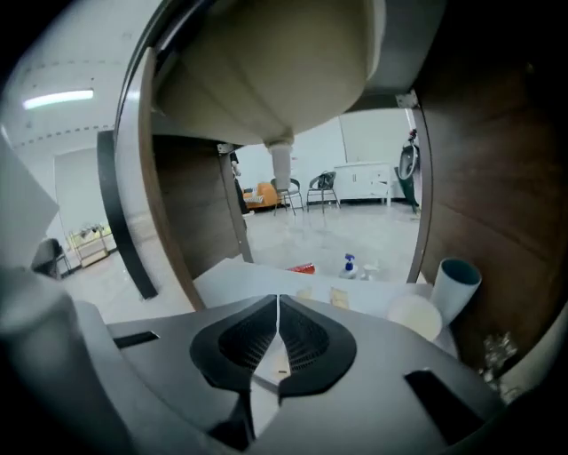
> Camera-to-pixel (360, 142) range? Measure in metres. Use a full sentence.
The camera sees pixel (360, 142) at a depth of 2.30 meters.
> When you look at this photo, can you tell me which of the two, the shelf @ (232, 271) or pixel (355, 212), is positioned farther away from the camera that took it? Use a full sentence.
Ranking the shelf @ (232, 271) and pixel (355, 212) by depth, the farther comes out as pixel (355, 212).
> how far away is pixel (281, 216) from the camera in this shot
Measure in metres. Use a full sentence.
The z-distance from the camera to pixel (281, 216) is 2.41 meters.
